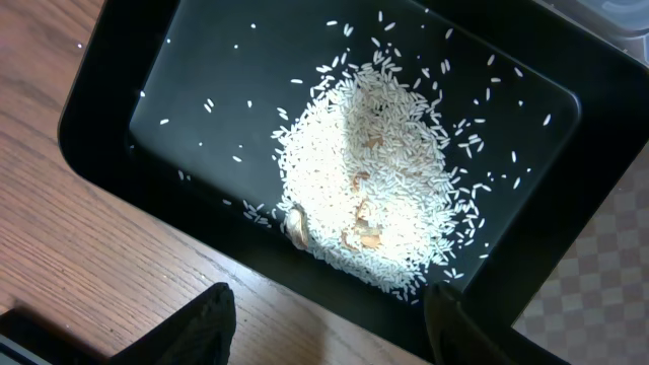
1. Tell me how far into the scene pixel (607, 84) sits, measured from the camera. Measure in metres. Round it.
Maybe 0.17 m.
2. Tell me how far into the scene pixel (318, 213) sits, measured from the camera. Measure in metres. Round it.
Maybe 0.21 m.
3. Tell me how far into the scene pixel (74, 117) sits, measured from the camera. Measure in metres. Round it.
Maybe 0.18 m.
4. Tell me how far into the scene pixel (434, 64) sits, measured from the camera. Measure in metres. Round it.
Maybe 0.20 m.
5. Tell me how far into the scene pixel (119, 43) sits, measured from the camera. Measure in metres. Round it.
Maybe 0.18 m.
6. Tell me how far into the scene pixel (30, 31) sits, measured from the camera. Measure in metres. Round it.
Maybe 0.21 m.
